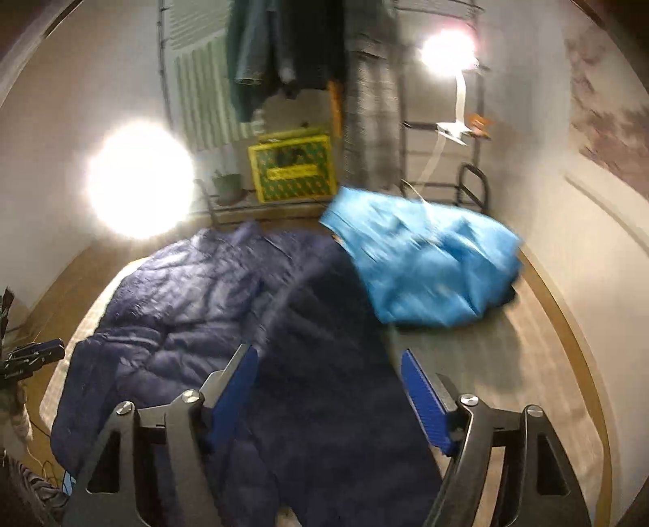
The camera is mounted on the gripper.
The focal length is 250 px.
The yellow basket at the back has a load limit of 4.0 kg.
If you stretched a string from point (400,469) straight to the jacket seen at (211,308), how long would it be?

Approximately 39.4cm

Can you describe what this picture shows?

A two-fingered gripper with blue pads is in front of a dark navy padded garment and a crumpled light blue one, with clothes hanging on a rack and bright lights behind them.

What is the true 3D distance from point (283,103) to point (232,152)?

Approximately 34.1cm

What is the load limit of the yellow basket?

4.0 kg

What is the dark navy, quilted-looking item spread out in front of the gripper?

A puffer jacket

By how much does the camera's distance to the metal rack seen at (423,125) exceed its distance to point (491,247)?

Approximately 50.5cm

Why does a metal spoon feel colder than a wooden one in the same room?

Metal conducts heat away from your hand faster than wood does.

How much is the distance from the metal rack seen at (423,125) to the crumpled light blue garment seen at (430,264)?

Approximately 81.5cm

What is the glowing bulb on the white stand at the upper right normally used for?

Lighting up an area

